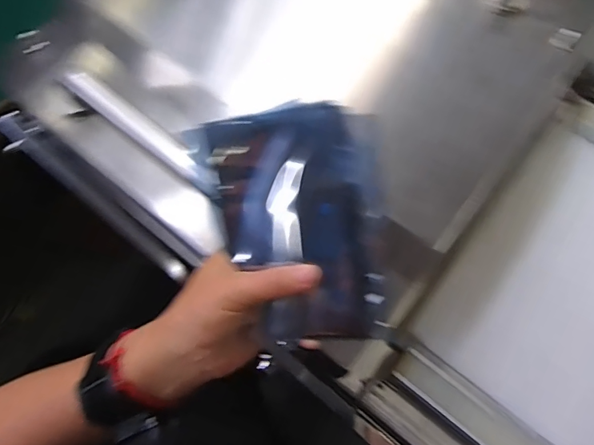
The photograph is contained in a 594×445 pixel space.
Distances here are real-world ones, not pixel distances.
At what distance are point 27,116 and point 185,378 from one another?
386 millimetres

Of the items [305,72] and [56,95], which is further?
[305,72]

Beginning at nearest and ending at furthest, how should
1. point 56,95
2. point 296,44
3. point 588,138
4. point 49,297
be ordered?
1. point 56,95
2. point 588,138
3. point 49,297
4. point 296,44

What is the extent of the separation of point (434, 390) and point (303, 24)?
1.53 meters

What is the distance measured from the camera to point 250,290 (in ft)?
0.94

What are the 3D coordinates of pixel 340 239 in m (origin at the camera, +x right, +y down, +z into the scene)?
(0.029, 0.012, 0.300)

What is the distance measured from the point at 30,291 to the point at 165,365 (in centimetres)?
98.3

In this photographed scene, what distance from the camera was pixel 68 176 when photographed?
542mm

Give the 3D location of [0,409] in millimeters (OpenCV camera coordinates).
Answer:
(-219, 138, 332)

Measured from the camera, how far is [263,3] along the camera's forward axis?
1577mm

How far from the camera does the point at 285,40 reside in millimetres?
1708

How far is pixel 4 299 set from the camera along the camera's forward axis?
112.8 centimetres

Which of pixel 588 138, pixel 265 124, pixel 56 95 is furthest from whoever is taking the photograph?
pixel 588 138

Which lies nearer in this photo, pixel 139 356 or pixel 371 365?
pixel 139 356

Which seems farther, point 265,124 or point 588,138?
point 588,138

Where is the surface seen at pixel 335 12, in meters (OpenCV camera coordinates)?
(0.141, -0.773, 1.644)

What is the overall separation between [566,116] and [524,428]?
1.272 ft

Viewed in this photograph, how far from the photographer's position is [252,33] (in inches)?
65.16

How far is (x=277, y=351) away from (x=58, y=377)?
7.26 inches

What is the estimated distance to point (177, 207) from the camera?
0.51 m

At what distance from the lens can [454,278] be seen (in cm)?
63.1

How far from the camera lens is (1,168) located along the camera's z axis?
0.89m

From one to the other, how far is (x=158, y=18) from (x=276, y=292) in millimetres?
1442
